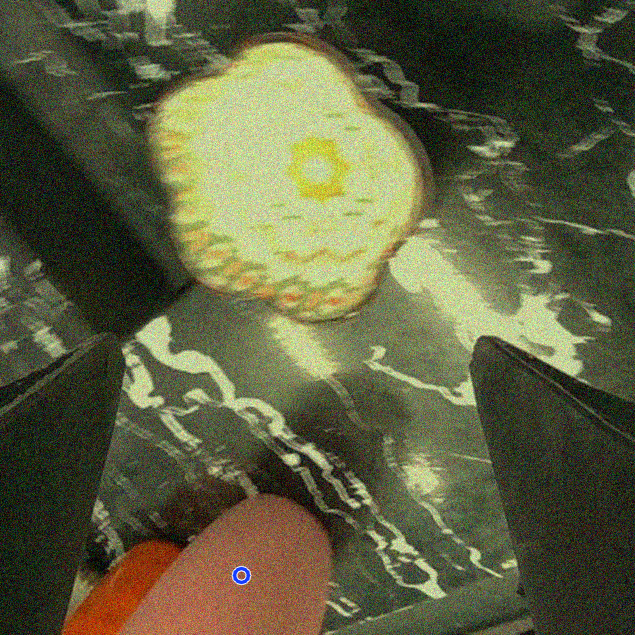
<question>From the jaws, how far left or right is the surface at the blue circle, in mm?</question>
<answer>26 mm to the left</answer>
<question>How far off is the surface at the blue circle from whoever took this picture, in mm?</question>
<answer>~272 mm</answer>
